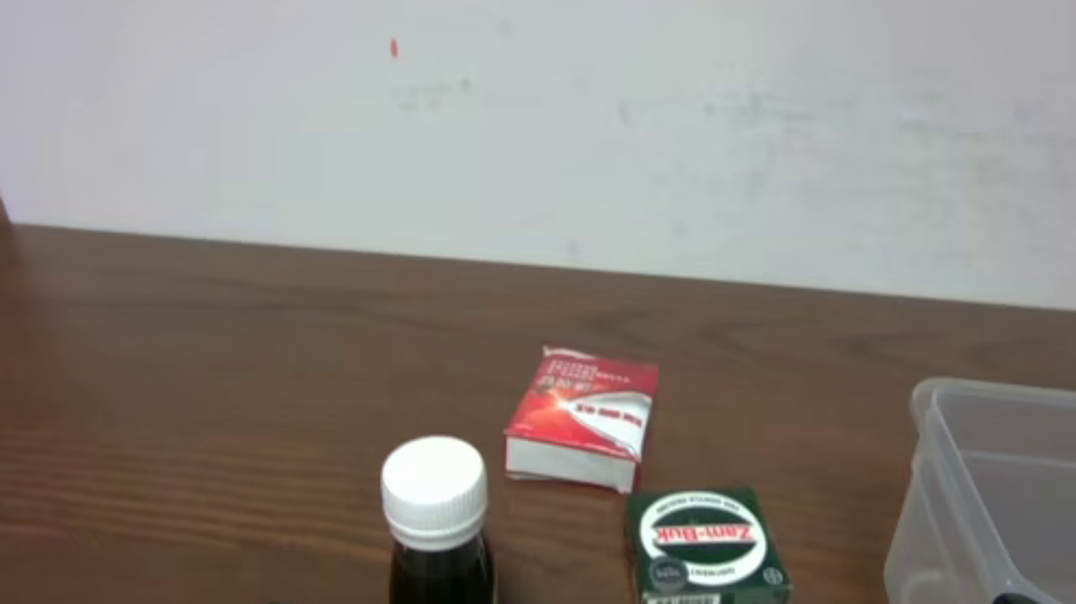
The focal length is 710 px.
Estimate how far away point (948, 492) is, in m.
0.247
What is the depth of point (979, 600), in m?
0.229
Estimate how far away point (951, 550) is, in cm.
26.4
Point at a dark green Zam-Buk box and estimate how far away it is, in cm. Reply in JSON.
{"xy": [707, 568], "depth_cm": 29.6}
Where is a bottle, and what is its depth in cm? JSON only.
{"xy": [442, 589], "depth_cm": 20.8}
